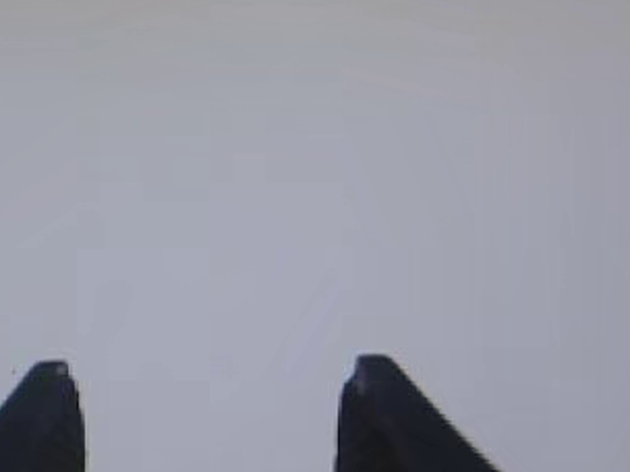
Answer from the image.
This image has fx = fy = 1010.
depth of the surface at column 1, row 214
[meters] 0.407 m.
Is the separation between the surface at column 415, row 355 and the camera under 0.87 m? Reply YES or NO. YES.
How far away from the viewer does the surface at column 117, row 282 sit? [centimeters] 39.1 cm.
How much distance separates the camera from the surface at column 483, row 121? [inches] 17.8 in.
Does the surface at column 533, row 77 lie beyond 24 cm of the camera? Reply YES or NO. YES.
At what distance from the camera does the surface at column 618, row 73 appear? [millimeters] 473 mm.
